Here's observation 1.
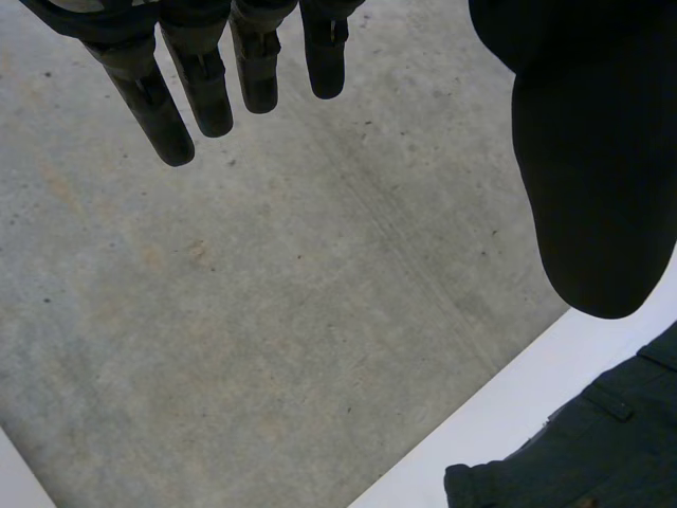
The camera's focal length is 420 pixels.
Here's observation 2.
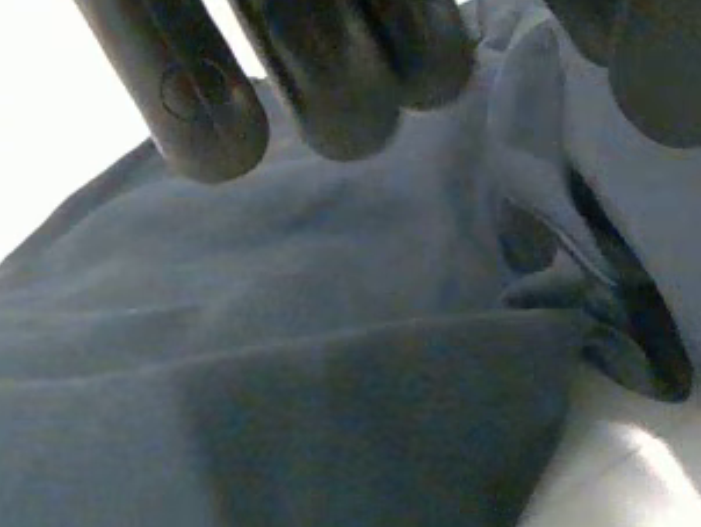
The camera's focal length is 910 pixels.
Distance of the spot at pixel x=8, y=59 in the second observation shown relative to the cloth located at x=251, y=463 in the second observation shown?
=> 56.6 cm
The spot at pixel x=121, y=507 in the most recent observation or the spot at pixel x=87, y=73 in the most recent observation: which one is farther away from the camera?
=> The spot at pixel x=87, y=73 in the most recent observation
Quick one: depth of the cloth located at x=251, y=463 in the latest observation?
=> 18.0 cm
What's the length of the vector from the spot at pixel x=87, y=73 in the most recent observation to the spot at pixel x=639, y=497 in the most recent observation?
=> 57.7 cm
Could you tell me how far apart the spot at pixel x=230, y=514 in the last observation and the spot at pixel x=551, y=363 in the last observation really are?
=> 8.4 cm
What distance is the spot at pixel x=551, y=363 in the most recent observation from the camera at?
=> 21.8 cm
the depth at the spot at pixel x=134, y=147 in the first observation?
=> 59.3 cm
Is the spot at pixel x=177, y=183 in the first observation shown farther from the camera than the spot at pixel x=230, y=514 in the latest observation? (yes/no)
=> Yes
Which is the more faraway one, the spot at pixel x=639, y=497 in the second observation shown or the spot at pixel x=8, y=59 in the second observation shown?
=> The spot at pixel x=8, y=59 in the second observation shown
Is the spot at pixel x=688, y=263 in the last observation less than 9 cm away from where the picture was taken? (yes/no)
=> No
